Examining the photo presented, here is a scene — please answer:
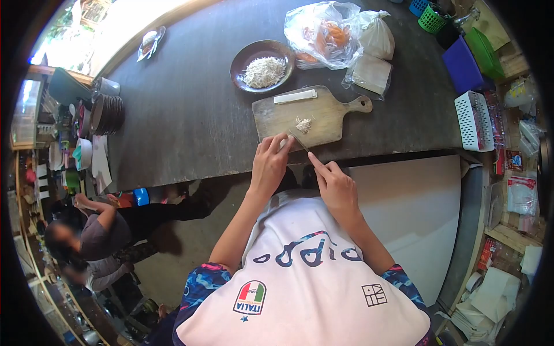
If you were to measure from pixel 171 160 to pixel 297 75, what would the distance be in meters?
0.484

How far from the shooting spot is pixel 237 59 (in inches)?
17.40

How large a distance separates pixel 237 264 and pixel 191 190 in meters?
1.438

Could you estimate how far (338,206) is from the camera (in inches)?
13.88

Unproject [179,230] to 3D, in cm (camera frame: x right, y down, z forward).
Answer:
(-115.8, 61.5, 175.0)

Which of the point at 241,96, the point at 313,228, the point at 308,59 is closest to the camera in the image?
the point at 313,228

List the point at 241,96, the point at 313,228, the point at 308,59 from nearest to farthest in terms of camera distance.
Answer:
the point at 313,228, the point at 308,59, the point at 241,96

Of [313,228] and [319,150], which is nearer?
[313,228]

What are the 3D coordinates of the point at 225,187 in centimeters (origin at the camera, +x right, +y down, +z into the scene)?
(-48.0, 8.4, 153.6)

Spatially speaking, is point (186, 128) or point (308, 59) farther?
point (186, 128)

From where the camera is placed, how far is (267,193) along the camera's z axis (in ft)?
1.346

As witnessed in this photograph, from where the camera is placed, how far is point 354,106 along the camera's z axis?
1.359 feet

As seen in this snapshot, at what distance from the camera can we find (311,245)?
12.02 inches

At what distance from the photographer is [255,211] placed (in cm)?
40.8

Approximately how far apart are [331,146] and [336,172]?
0.107 metres

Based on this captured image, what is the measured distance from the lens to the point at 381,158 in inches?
18.73

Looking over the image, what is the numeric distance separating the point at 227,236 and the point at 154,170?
1.314 feet

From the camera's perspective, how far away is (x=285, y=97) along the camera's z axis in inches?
17.05

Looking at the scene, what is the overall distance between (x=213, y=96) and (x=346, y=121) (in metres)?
0.400

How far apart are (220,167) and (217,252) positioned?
239 mm

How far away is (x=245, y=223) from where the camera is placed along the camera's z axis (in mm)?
404

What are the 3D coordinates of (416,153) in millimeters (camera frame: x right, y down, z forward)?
(420, -73, 426)

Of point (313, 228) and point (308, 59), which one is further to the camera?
point (308, 59)
